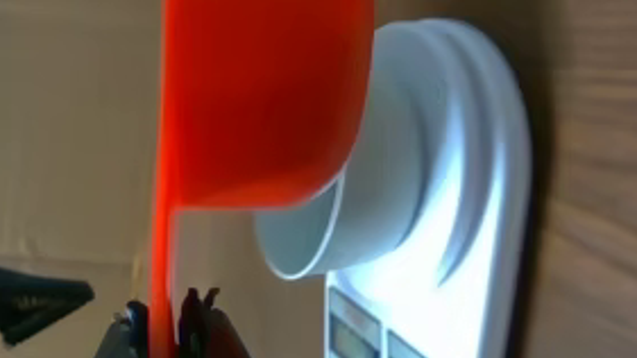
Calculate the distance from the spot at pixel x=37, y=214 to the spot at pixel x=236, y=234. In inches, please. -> 19.7
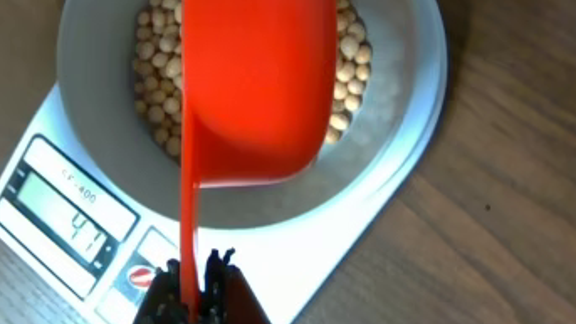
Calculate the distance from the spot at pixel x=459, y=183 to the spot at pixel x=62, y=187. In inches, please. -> 7.1
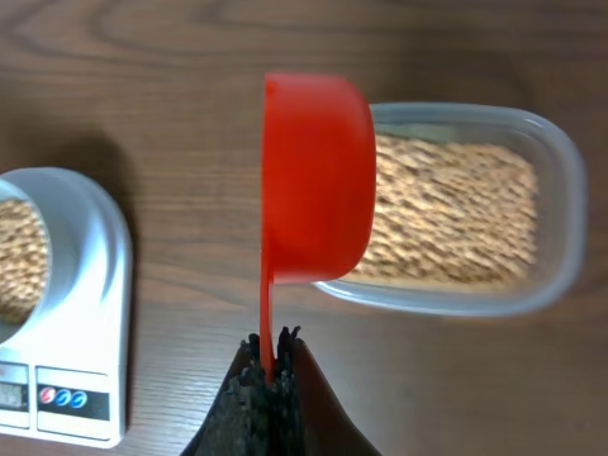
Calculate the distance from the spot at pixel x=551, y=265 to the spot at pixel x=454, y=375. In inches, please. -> 4.4
